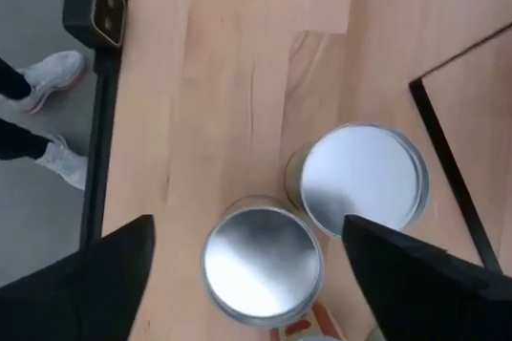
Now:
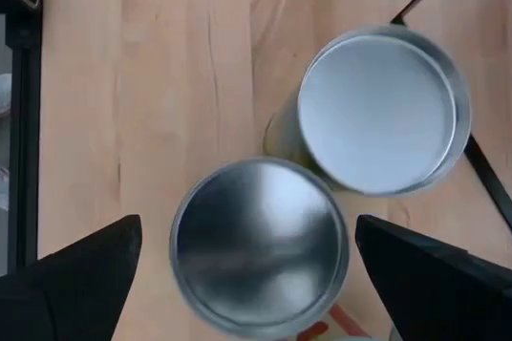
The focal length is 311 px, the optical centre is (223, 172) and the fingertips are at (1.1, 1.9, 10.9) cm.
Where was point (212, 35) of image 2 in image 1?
[254, 79]
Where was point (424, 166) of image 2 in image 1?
[398, 216]
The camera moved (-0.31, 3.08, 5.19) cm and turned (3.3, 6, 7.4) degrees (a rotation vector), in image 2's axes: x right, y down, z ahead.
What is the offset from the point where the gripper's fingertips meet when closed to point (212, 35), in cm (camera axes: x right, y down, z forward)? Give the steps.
Same point in image 1: (254, 79)
Lens distortion: small
Without the rotation = (254, 79) rotated by (-3.3, -6, -7.4) degrees = (210, 97)
Shift in y = 97 - 35 = 62 px
Pixels from centre = 97 - 172 = -75 px
Depth = (focal length * move down - pixels from centre * move ahead) / shift = (311 * 3.08 - (-75) * 5.19) / 62 = (957.88 - (-389.25)) / 62 = 1347.13 / 62 = 21.7 cm
Right of the camera = (x - centre x) * depth / focal length = (212 - 223) * 21.7 / 311 = -0.8 cm
Down from the camera = (y - centre y) * depth / focal length = (35 - 172) * 21.7 / 311 = -9.6 cm
From the fingertips = (right, down, depth) - fingertips = (-0.8, -9.6, 21.7) - (1.1, 1.9, 10.9) = (-1.9, -11.5, 10.8) cm
Between the fingers? no
